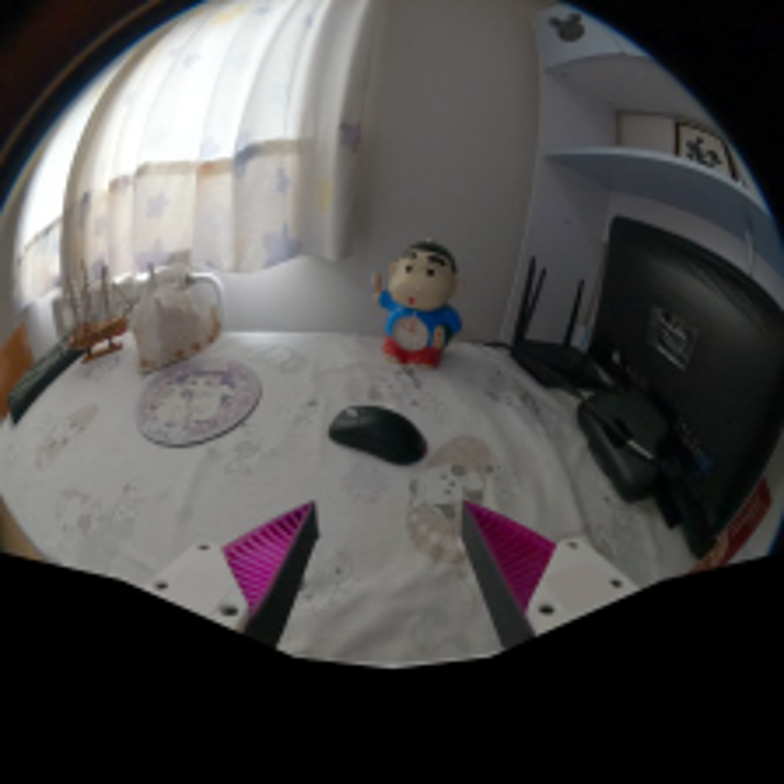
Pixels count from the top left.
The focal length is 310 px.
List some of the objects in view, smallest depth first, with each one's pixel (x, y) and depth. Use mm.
black computer mouse: [379, 432], 370 mm
round purple placemat: [194, 400], 400 mm
cartoon boy figurine: [421, 323], 510 mm

